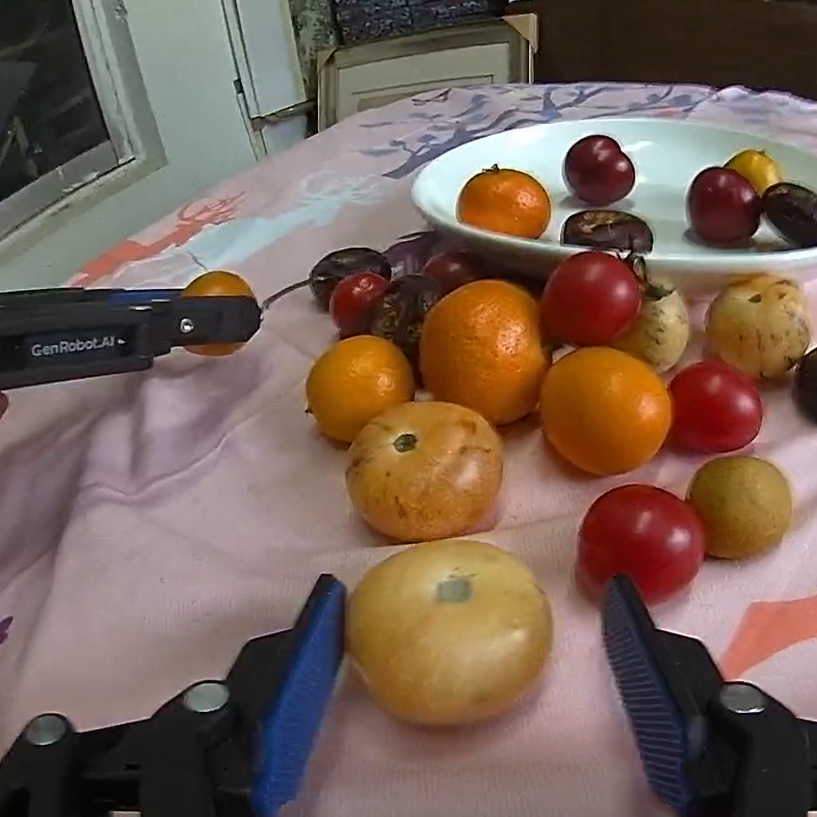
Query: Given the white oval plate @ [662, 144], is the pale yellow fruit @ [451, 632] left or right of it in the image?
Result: left
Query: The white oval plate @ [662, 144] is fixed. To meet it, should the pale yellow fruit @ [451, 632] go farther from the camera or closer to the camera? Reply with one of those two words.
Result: farther
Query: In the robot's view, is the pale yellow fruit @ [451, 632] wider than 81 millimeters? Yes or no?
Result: no
